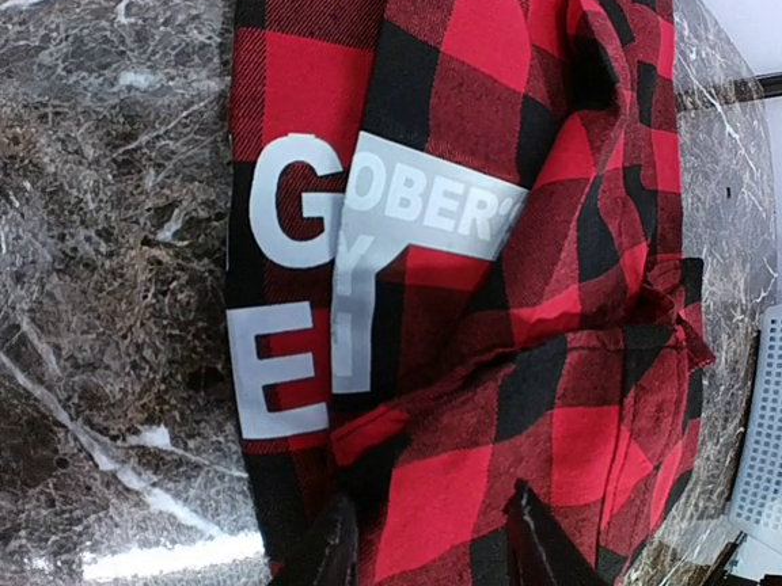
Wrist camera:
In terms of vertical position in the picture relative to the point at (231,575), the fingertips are further up.
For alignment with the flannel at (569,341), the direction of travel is right.
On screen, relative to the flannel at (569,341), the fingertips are lower.
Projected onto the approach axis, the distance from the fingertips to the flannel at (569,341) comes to 6.4 cm.
